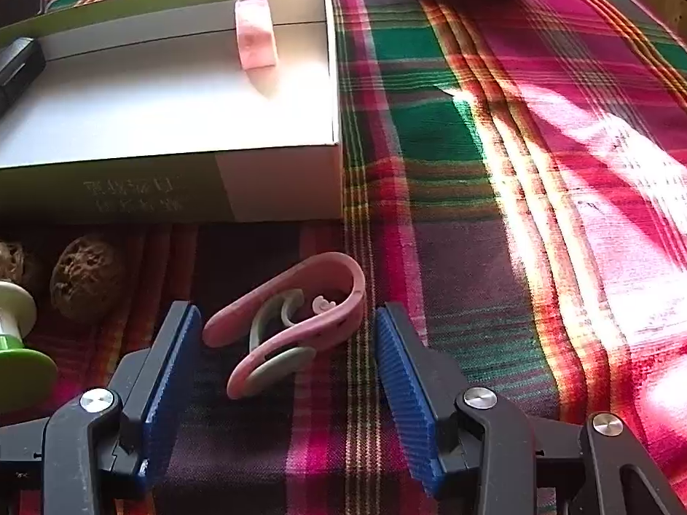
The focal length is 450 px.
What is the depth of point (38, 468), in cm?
6.2
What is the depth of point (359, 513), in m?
0.095
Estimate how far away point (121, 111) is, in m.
0.215
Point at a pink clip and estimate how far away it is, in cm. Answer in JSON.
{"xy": [332, 272], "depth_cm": 12.7}
